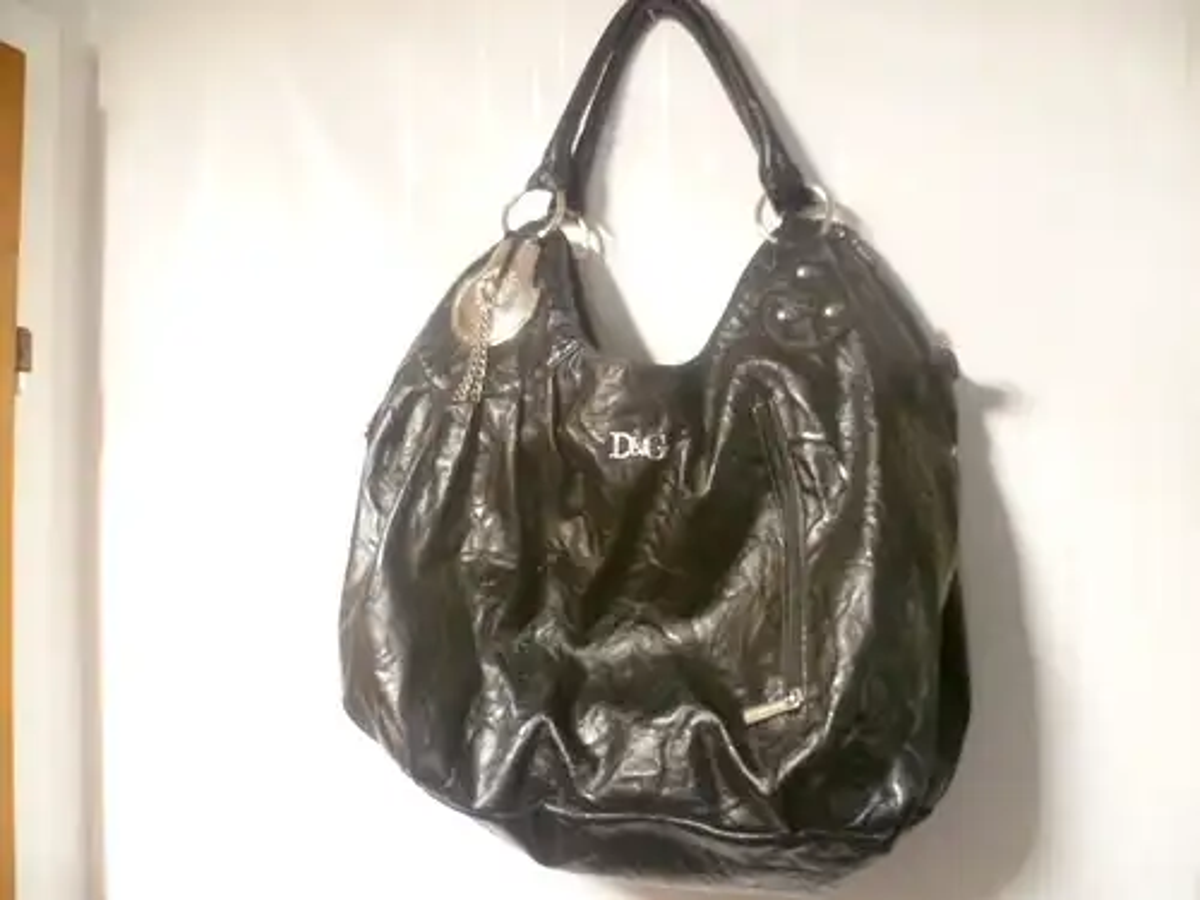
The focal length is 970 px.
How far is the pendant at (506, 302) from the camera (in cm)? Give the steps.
Endpoints: (498, 248), (498, 345)
Real size ≈ 6.7 cm
Size in pixels = 345 − 248 = 97 px
Depth = focal length × real size ÷ size in pixels = 970 × 6.7 ÷ 97 = 67.0 cm
